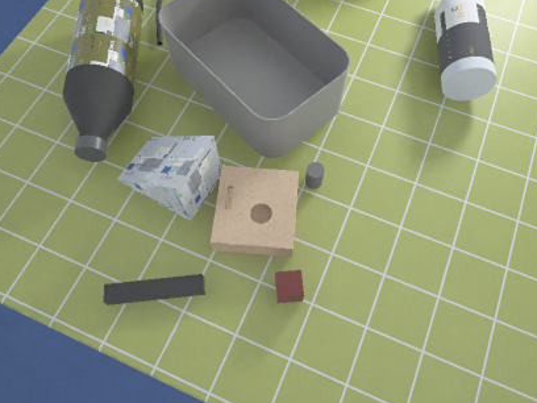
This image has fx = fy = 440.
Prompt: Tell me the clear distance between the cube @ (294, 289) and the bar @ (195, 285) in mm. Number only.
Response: 68

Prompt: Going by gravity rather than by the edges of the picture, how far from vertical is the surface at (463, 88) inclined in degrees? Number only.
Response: 0

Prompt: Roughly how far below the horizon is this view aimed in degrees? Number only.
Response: 66

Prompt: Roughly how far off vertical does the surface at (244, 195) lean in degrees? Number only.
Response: 90

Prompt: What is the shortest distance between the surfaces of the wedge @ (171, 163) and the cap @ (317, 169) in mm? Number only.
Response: 88

